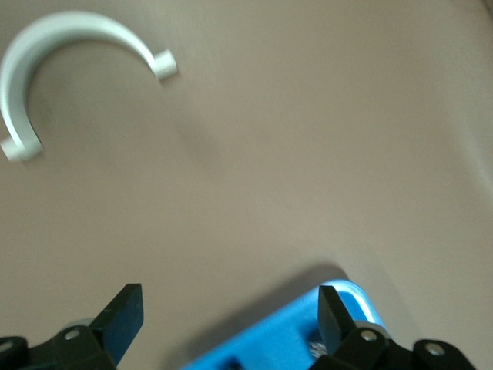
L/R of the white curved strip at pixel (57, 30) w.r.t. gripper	left
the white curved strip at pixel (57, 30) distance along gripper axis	15.5 centimetres
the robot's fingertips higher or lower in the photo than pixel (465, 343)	higher
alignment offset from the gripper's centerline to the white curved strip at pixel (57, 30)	left 18.5 centimetres and up 21.0 centimetres
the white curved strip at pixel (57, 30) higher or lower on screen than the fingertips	higher
